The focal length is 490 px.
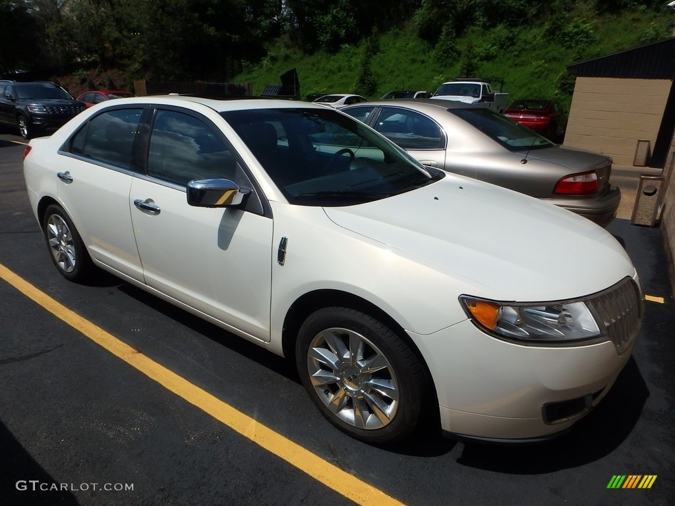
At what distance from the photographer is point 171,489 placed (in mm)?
2217

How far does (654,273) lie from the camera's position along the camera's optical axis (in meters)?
4.86

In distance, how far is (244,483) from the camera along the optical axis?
88.7 inches

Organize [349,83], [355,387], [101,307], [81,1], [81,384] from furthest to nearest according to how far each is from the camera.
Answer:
[81,1] → [349,83] → [101,307] → [81,384] → [355,387]

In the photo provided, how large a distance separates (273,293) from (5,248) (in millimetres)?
4238

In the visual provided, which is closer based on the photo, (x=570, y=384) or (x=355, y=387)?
(x=570, y=384)

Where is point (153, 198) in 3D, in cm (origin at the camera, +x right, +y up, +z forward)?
(-118, 35, 314)

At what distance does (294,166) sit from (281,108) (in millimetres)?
685

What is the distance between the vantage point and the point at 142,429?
2.59 meters

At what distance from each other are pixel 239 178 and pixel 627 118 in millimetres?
13876

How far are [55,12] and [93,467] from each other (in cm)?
4654

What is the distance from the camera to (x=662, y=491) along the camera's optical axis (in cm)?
224

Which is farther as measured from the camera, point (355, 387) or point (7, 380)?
point (7, 380)

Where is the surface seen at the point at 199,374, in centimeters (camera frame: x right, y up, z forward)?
(-87, -77, 308)

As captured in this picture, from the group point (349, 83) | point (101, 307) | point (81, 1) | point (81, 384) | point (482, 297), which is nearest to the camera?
point (482, 297)

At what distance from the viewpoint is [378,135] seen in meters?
3.78

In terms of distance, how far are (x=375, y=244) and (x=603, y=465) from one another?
5.13 feet

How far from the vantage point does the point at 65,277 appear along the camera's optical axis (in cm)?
436

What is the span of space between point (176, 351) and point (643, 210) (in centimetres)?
614

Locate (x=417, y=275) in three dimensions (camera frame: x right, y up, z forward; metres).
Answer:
(0.35, -0.10, 2.12)

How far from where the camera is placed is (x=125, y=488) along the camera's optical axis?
7.29ft

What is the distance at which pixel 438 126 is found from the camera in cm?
533

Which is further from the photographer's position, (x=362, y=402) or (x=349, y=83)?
(x=349, y=83)
